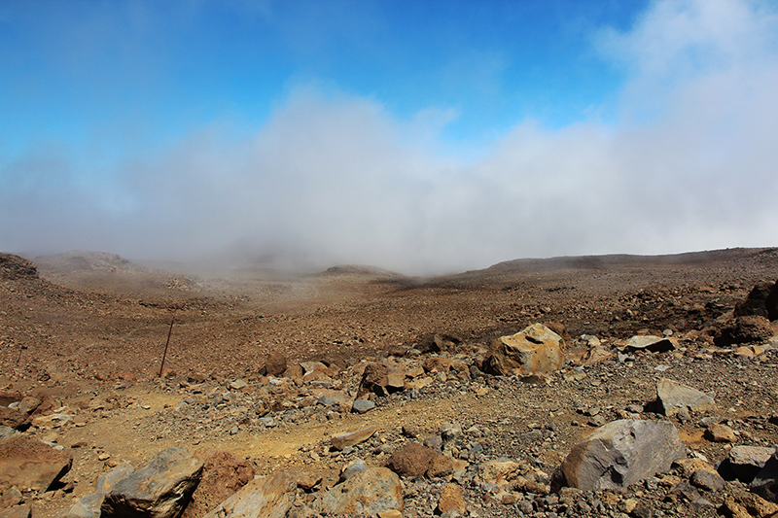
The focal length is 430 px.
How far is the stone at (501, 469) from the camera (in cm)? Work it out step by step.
Edge pixels: (480, 469), (518, 469)
Actual span ~ 39.4 cm
Apparent span = 518 - 480 = 38 px
Depth = focal length * actual span / apparent span = 430 * 39.4 / 38 = 445.8 cm
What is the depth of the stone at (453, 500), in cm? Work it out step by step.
Edge pixels: (451, 483), (451, 510)
Actual span ~ 25.2 cm
Apparent span = 510 - 483 = 27 px
Depth = focal length * actual span / apparent span = 430 * 25.2 / 27 = 401.3 cm
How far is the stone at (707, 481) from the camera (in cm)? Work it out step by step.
Edge pixels: (690, 476), (725, 485)
Actual span ~ 29.5 cm
Apparent span = sqrt((725 - 690)**2 + (485 - 476)**2) = 36 px
Depth = focal length * actual span / apparent span = 430 * 29.5 / 36 = 352.4 cm
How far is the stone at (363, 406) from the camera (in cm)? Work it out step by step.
Edge pixels: (352, 406), (374, 406)
Actual span ~ 36.4 cm
Apparent span = 374 - 352 = 22 px
Depth = focal length * actual span / apparent span = 430 * 36.4 / 22 = 711.5 cm
